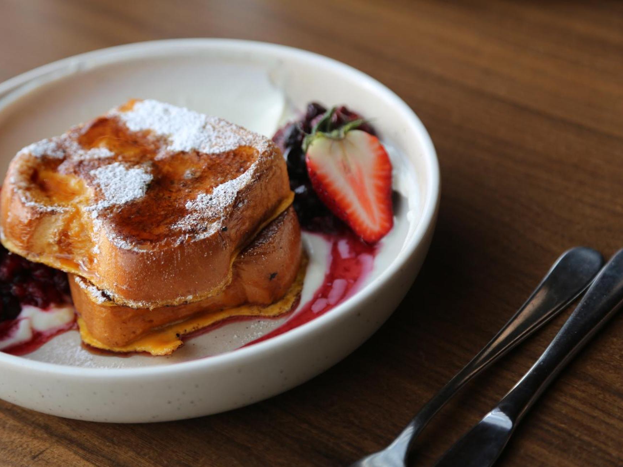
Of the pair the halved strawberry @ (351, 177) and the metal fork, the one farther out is the halved strawberry.
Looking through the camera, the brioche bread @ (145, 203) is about 34 cm away.
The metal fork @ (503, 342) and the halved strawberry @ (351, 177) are 9 cm apart.
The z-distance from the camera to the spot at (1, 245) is 36 cm.
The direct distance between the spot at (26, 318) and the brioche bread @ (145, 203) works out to 6 cm.
